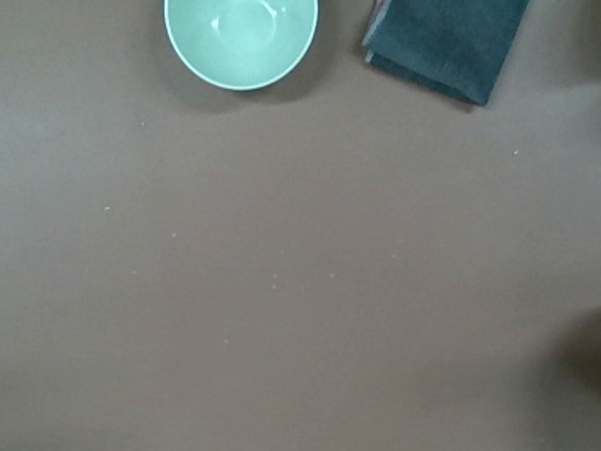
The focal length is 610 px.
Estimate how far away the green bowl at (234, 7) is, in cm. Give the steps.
True size: about 12.0 cm
Edge pixels: (165, 7), (317, 7)
Apparent size = 317 - 165 = 152 px
Depth = focal length * true size / apparent size = 610 * 12.0 / 152 = 48.2 cm
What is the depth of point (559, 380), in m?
0.59
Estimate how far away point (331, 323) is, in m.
0.58
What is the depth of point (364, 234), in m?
0.56
